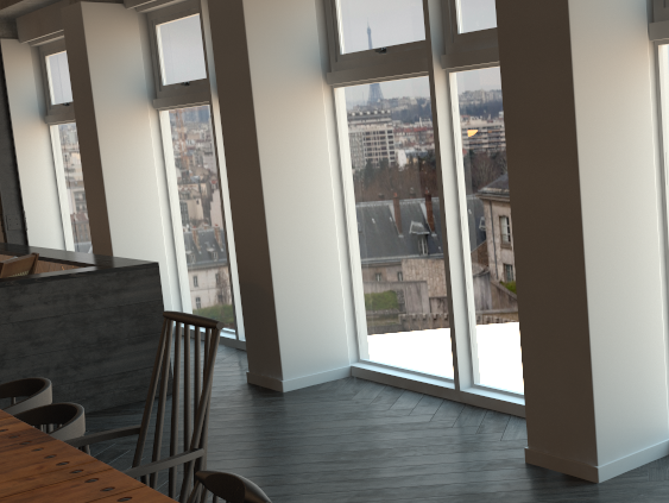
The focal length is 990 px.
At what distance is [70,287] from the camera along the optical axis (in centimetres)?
653

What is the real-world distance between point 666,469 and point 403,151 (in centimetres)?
267

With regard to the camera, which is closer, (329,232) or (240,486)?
(240,486)

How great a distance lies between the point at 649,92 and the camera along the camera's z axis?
4097 millimetres

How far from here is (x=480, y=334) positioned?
220 inches

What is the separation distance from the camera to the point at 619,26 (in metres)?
4.00

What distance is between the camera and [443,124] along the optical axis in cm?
553

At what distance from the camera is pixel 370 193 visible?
6.40m

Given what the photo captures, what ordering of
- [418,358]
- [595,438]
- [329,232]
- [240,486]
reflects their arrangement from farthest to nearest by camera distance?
[329,232] > [418,358] > [595,438] > [240,486]

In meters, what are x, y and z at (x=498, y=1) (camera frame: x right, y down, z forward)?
(0.66, -1.06, 4.23)

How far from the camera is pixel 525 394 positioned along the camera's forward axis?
14.5 ft

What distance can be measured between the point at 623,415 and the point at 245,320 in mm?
3226

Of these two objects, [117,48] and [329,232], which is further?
[117,48]

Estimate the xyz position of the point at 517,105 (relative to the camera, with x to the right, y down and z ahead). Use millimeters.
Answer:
(741, -623, 4206)

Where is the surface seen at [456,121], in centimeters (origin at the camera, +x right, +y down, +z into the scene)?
(64, -71, 552)

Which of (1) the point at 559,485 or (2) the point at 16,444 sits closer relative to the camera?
(2) the point at 16,444

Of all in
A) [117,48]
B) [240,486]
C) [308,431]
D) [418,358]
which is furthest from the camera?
[117,48]

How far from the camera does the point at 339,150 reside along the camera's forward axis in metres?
6.63

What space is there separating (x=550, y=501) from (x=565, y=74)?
1.72 m

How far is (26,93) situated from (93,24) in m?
2.82

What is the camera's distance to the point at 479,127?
5.35 meters

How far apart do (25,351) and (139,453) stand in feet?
11.5

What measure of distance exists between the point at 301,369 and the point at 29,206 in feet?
18.6
